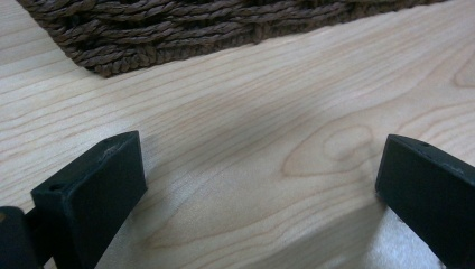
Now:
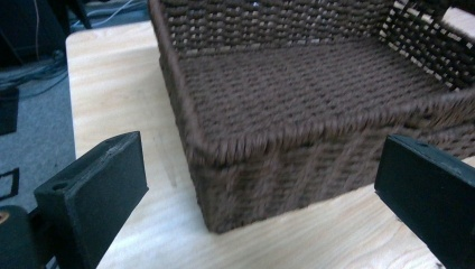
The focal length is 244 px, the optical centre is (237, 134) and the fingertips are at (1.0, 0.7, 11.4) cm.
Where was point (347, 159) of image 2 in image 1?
out of view
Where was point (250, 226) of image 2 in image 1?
[161, 67]
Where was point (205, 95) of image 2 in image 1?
out of view
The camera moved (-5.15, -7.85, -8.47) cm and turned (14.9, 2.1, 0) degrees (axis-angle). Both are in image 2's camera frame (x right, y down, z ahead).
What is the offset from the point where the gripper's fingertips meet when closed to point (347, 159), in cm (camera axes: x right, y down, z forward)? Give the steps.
In image 1: out of view, so can't triangulate
Depth: about 16.7 cm
Right of the camera = (x - centre x) * depth / focal length = (347 - 237) * 16.7 / 244 = 7.5 cm
Down from the camera = (y - centre y) * depth / focal length = (159 - 134) * 16.7 / 244 = 1.7 cm
Offset = (right, down, depth) - fingertips = (7.5, 1.7, 16.7) - (1.0, 0.7, 11.4) = (6.5, 1.0, 5.3) cm
Between the fingers? no
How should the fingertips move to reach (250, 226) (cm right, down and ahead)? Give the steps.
In image 1: (161, 67)
Lens distortion: small
With the camera's turn undone = (161, 67) rotated by (-14.9, -2.1, 0) degrees = (154, 132)
Disparity in x = 154 - 250 = -96 px
Pixels from centre = 154 - 237 = -83 px
Depth = (focal length * move right - pixels from centre * move ahead) / disparity = (244 * (-5.15) - (-83) * (-8.47)) / (-96) = (-1256.6 - 703.01) / (-96) = -1959.61 / (-96) = 20.4 cm
Right of the camera = (x - centre x) * depth / focal length = (250 - 237) * 20.4 / 244 = 1.1 cm
Down from the camera = (y - centre y) * depth / focal length = (226 - 134) * 20.4 / 244 = 7.7 cm
Offset = (right, down, depth) - fingertips = (1.1, 7.7, 20.4) - (1.0, 0.7, 11.4) = (0.1, 7.0, 9.0) cm
Between the fingers? no
